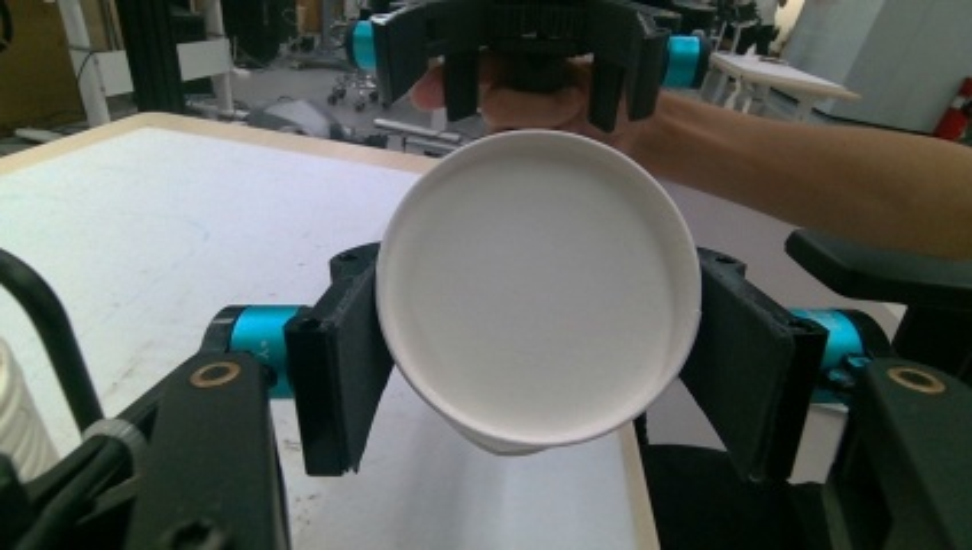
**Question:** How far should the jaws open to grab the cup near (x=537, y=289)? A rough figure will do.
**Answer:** 5 cm

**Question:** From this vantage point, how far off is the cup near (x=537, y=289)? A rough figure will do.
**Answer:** 8 cm

